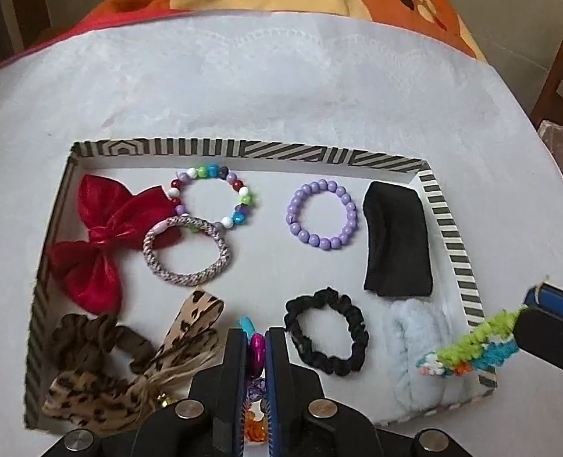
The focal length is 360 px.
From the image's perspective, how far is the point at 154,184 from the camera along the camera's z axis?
0.958 feet

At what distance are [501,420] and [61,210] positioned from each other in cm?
41.3

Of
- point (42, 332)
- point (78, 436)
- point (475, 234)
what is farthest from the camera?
point (475, 234)

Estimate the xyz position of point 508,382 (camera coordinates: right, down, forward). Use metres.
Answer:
(0.219, 0.141, 0.266)

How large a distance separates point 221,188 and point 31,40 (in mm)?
606

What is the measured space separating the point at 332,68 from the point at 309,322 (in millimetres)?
283

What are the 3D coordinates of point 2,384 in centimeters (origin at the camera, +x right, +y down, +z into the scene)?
(-19.7, 10.9, 17.7)

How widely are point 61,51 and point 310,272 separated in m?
0.358

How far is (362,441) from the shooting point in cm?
6.6

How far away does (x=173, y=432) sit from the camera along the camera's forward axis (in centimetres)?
6.7

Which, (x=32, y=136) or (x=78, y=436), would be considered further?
(x=32, y=136)

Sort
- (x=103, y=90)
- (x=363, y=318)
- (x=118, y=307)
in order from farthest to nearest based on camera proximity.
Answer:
(x=103, y=90), (x=363, y=318), (x=118, y=307)

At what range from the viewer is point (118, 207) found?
0.813 ft

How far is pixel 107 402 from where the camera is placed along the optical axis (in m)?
0.161

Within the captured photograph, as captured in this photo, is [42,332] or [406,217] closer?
[42,332]

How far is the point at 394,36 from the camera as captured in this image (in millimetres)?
412

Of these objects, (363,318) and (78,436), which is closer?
(78,436)

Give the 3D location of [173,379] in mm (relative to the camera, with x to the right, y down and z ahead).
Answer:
(-67, 94, 202)

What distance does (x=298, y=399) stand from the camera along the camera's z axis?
8.3cm

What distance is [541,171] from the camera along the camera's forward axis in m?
0.459

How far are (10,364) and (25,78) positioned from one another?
1.014ft

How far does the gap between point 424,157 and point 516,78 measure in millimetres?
830

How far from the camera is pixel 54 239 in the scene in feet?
0.726
